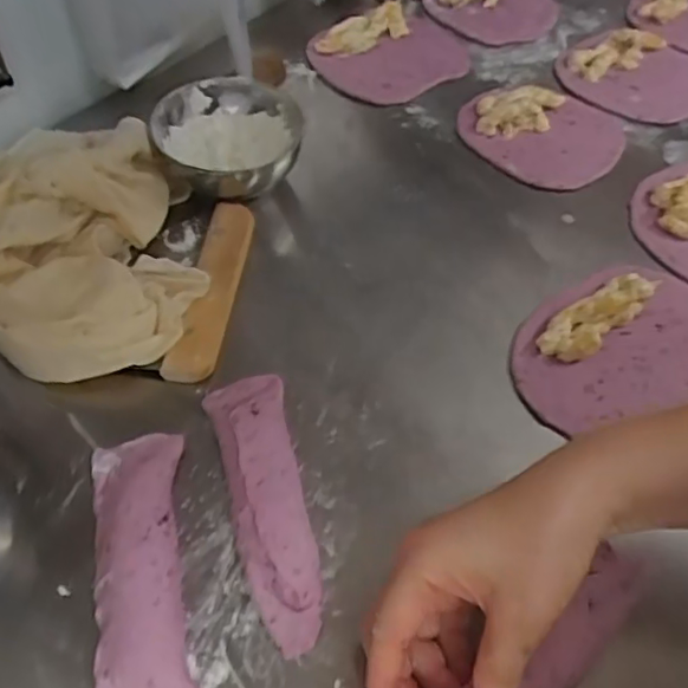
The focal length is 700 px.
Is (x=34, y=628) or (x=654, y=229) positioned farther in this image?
(x=654, y=229)

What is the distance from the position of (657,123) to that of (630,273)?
0.691ft

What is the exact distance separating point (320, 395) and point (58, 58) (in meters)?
0.354

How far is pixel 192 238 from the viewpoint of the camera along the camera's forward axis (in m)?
0.504

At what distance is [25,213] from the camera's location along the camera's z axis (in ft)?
1.414

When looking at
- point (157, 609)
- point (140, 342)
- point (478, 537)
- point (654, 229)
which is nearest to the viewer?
point (478, 537)

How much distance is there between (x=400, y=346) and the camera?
1.543ft

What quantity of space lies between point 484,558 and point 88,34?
1.465 feet

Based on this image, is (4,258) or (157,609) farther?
(4,258)

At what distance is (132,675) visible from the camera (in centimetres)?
32.1

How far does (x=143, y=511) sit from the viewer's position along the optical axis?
1.169 ft

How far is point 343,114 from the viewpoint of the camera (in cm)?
61.3

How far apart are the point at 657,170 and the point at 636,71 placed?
14.4 cm

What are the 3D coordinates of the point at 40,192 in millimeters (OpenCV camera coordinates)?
(-189, -95, 438)

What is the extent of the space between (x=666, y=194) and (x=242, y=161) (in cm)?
33.4

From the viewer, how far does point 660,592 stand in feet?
1.262

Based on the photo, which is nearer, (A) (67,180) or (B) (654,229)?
(A) (67,180)

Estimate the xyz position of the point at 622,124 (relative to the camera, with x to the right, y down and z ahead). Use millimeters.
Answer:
(247, -194, 623)

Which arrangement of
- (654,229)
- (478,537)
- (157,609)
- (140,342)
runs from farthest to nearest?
1. (654,229)
2. (140,342)
3. (157,609)
4. (478,537)

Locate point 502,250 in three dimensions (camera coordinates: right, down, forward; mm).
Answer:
(120, -71, 533)

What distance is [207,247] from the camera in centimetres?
49.2

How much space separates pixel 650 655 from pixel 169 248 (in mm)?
387

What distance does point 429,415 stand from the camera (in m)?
0.441
